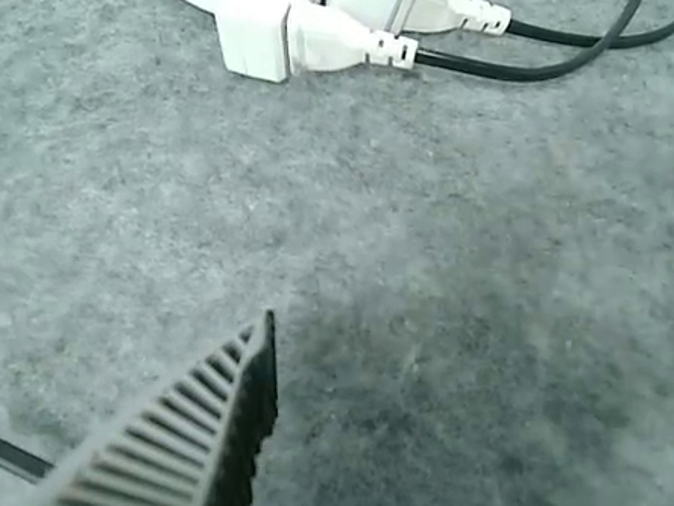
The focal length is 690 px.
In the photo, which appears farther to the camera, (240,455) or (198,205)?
(198,205)

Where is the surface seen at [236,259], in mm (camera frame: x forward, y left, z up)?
(152, 22, -1)

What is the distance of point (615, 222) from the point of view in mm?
163

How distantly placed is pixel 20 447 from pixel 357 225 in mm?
83

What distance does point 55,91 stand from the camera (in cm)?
15.9

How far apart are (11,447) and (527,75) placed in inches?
5.54

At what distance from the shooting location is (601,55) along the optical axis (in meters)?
0.173

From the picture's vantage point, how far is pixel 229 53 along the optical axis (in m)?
0.162

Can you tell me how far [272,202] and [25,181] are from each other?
0.055 metres

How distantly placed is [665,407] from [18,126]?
0.158 m

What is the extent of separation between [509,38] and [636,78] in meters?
0.034

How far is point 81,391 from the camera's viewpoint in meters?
0.143

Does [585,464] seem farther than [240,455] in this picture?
Yes

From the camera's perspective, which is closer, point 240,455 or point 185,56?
point 240,455

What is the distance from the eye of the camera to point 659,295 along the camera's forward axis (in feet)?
0.527

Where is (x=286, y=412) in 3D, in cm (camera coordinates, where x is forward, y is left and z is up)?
(14.6, 1.1, -3.3)

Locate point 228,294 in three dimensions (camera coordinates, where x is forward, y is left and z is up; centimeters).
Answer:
(15.0, 2.4, -0.9)

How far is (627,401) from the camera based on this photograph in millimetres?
155

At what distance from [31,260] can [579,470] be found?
0.125 m

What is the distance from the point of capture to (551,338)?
0.511 ft

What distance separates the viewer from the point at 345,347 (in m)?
0.150
